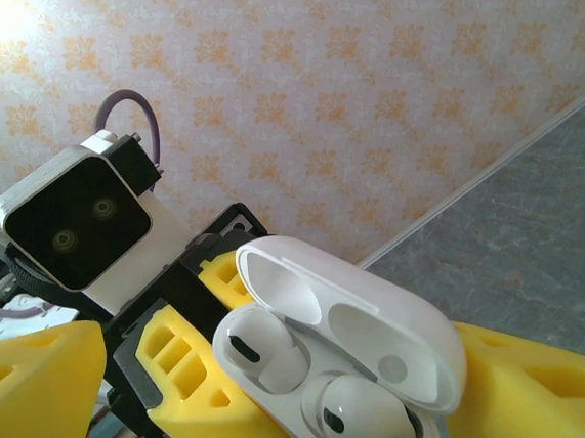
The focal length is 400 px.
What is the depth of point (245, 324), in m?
0.10
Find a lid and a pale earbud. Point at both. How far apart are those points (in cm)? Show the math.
Lid: pixel (385, 325), depth ≈ 7.7 cm
Pale earbud: pixel (259, 345), depth ≈ 9.3 cm
Offset in the image plane ≈ 2.6 cm
Depth offset = 9.3 - 7.7 = 1.6 cm
Straight-line distance = sqrt(offset in the image plane^2 + depth offset^2) = sqrt(2.6^2 + 1.6^2) = 3.1 cm
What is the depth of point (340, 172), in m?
0.67
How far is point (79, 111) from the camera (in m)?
0.60
